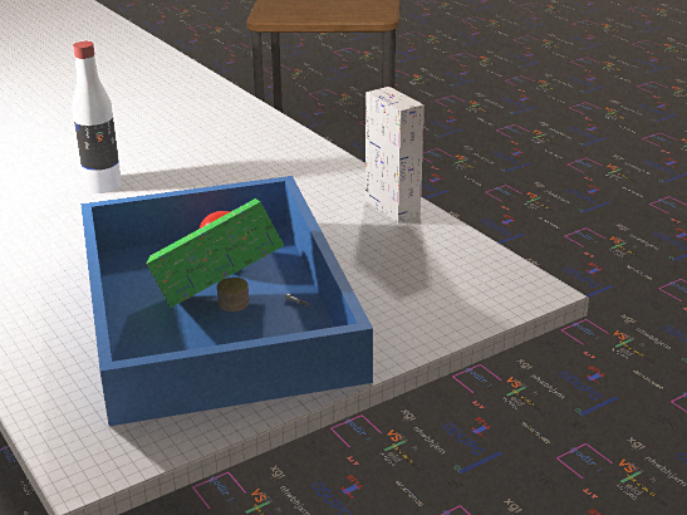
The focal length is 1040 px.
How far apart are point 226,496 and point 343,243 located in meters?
0.73

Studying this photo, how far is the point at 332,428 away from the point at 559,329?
635mm

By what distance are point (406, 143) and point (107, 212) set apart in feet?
1.39

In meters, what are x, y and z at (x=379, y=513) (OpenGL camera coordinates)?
(0.068, -0.476, -1.941)

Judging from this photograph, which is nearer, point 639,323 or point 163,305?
point 163,305

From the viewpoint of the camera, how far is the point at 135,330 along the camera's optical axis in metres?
1.27

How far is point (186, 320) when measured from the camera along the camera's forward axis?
1293mm

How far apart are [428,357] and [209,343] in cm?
26.3

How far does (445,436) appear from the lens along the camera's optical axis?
6.989 feet

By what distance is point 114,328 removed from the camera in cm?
127.9

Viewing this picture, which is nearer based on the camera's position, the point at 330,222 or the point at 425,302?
the point at 425,302

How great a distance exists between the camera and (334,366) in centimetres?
116.1

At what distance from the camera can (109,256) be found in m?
1.43

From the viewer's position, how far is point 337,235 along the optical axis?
1484 millimetres

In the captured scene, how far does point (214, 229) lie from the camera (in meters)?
1.24

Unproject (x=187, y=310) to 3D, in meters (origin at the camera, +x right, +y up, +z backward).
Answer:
(-0.198, -0.068, -1.312)

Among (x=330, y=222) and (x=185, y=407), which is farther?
(x=330, y=222)
